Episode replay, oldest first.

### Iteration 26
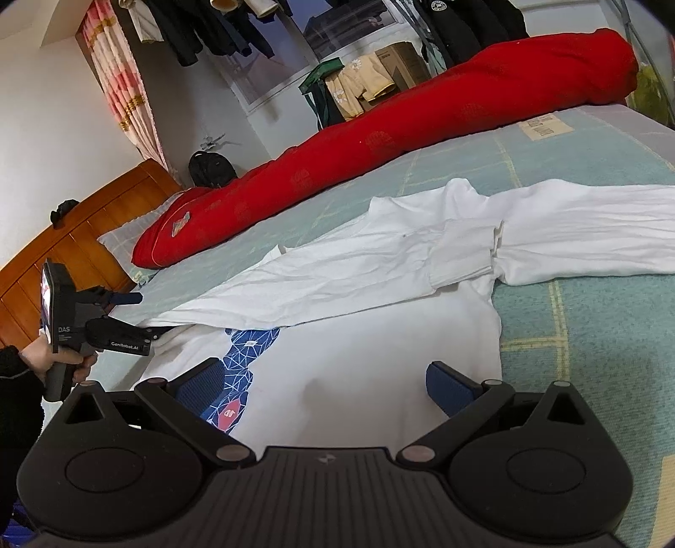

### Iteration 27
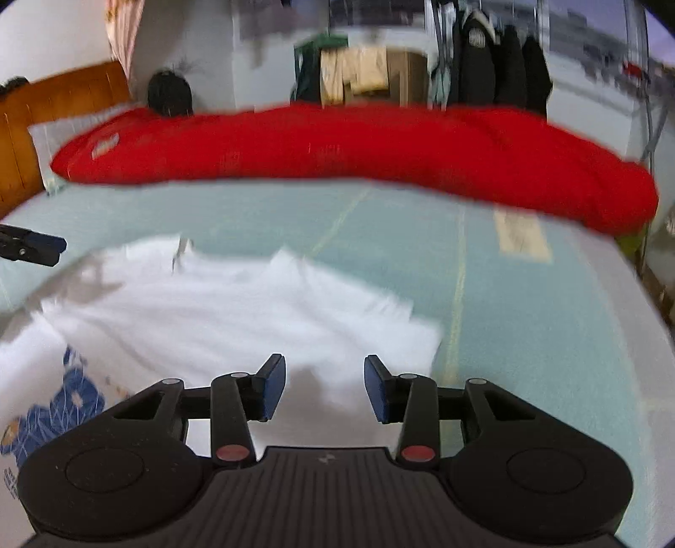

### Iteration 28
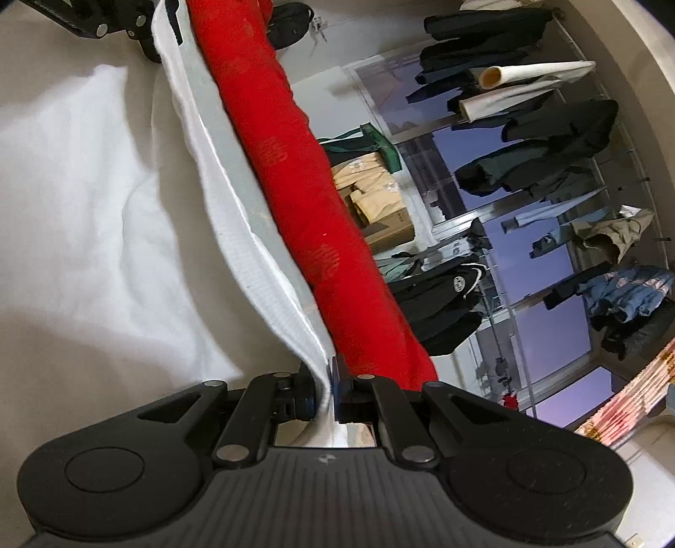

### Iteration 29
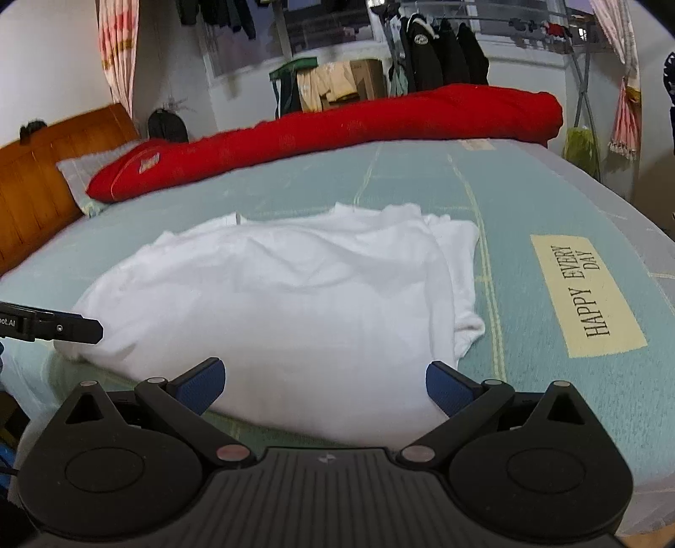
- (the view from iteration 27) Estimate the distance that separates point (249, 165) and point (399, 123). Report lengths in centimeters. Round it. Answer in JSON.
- {"answer_cm": 27}
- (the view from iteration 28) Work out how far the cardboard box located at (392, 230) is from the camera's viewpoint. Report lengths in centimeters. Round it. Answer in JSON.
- {"answer_cm": 162}
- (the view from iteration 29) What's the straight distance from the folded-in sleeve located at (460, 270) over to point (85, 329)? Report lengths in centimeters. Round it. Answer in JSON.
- {"answer_cm": 32}
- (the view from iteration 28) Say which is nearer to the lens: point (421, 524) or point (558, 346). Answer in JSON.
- {"answer": "point (421, 524)"}
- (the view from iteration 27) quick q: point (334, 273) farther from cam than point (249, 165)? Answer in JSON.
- {"answer": false}
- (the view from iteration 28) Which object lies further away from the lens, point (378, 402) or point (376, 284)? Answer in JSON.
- {"answer": "point (376, 284)"}
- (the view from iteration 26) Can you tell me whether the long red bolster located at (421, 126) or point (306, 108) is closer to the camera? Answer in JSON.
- {"answer": "long red bolster located at (421, 126)"}
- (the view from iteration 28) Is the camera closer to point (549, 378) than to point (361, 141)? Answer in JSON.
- {"answer": false}
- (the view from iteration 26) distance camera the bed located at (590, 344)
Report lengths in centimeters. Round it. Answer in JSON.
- {"answer_cm": 11}
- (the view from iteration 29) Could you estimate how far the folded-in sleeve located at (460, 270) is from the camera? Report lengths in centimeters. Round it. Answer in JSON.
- {"answer_cm": 22}
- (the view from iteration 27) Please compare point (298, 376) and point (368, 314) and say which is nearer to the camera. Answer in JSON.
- {"answer": "point (298, 376)"}
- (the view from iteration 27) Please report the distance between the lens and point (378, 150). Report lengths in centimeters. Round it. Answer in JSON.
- {"answer_cm": 44}
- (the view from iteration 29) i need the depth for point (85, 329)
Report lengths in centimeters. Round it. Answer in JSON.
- {"answer_cm": 21}
